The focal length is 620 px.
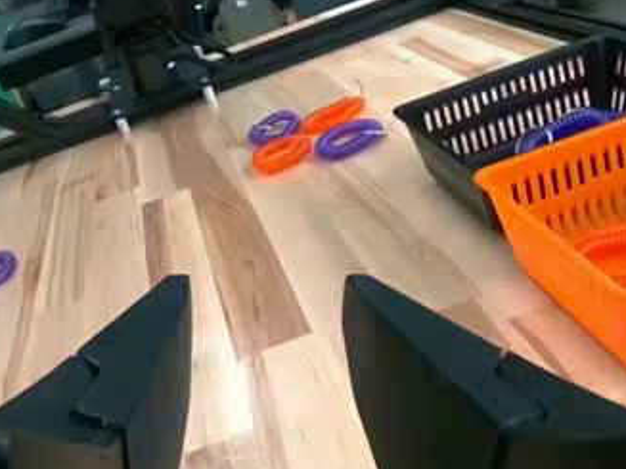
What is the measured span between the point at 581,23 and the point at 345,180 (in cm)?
27.1

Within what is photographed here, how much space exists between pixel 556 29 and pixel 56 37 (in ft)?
2.65

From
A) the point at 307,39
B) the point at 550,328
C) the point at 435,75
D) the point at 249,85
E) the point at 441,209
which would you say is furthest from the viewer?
the point at 307,39

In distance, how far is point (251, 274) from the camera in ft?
1.31

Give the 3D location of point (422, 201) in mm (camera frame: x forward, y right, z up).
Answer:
(422, 69, 22)

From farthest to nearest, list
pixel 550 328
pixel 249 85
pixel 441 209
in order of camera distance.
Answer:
pixel 249 85 > pixel 441 209 > pixel 550 328

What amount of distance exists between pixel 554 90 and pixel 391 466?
404mm

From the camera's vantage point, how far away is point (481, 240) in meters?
0.38

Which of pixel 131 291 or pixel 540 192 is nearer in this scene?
pixel 540 192

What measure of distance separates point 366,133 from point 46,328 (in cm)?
28.7

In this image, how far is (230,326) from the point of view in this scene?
362 mm

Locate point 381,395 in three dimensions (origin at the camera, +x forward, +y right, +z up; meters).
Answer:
(0.092, 0.009, -0.022)

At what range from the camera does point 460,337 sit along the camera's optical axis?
0.08m

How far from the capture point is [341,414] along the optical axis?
293 mm

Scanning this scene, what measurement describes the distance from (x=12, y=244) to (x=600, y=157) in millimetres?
451

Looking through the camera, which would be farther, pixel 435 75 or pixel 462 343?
pixel 435 75

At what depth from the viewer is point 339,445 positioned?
280 millimetres

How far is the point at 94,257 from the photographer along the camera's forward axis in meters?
0.47

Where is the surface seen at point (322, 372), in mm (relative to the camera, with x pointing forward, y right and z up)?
(317, 3, -68)

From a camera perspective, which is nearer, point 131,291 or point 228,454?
point 228,454

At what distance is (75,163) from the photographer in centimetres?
64.7

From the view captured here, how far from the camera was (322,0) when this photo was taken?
325.7cm

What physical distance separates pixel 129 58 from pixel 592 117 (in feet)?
1.59
